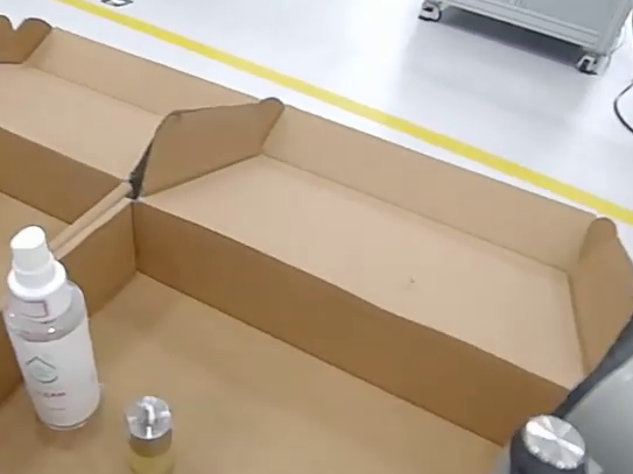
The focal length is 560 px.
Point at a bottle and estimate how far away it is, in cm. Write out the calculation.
Position in the image: (49, 341)
Opposite edges: (10, 336), (87, 320)
Size in the image = sqrt((87 - 10)**2 + (336 - 320)**2) = 79 px
Actual size ~ 3.7 cm
Distance from the camera = focal length * actual size / size in the image = 560 * 3.7 / 79 = 26.2 cm
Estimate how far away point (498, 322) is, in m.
0.359
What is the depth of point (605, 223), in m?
0.448
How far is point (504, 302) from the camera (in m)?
0.386
